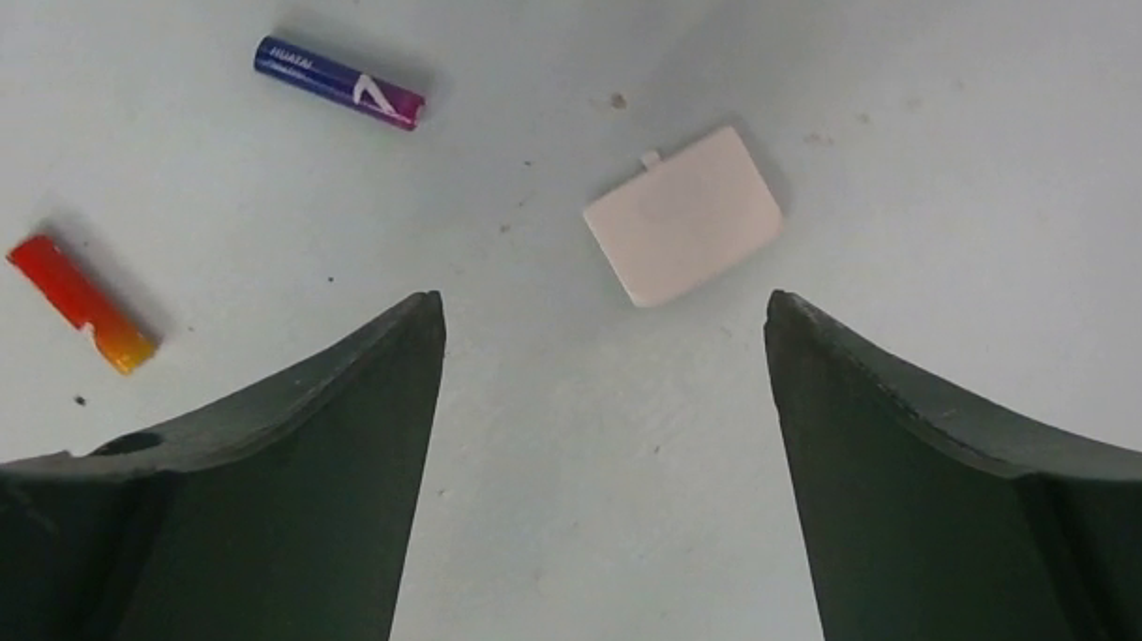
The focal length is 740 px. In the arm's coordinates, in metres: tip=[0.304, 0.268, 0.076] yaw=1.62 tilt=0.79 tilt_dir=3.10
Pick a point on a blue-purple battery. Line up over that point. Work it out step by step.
Blue-purple battery: at (398, 105)
Spot straight below the gripper: (585, 259)
Gap right in the picture ≈ -0.050 m
Gap up in the picture ≈ 0.044 m
Picture right, in the arm's axes = (cos(yaw), sin(yaw)) = (cos(1.62), sin(1.62)) = (-0.049, 0.999)
Picture up, in the arm's axes = (-sin(yaw), cos(yaw)) = (-0.999, -0.049)
Move = gap right * picture right + gap up * picture up = -0.050 * (-0.049, 0.999) + 0.044 * (-0.999, -0.049) = (-0.042, -0.052) m
Goal = tip + move = (0.304, 0.268) + (-0.042, -0.052) = (0.262, 0.216) m
Length of the move = sqrt((-0.042)^2 + (-0.052)^2) = 0.067 m
Lined up already (within 0.02 m)? 0.067 >= 0.02, so no
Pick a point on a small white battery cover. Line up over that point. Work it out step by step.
Small white battery cover: at (672, 227)
Spot straight below the gripper: (585, 259)
Gap right in the picture ≈ 0.025 m
Gap up in the picture ≈ 0.010 m
Picture right, in the arm's axes = (cos(yaw), sin(yaw)) = (cos(1.62), sin(1.62)) = (-0.049, 0.999)
Picture up, in the arm's axes = (-sin(yaw), cos(yaw)) = (-0.999, -0.049)
Move = gap right * picture right + gap up * picture up = 0.025 * (-0.049, 0.999) + 0.010 * (-0.999, -0.049) = (-0.011, 0.024) m
Goal = tip + move = (0.304, 0.268) + (-0.011, 0.024) = (0.293, 0.292) m
Length of the move = sqrt((-0.011)^2 + 0.024^2) = 0.026 m
Lined up already (within 0.02 m)? 0.026 >= 0.02, so no
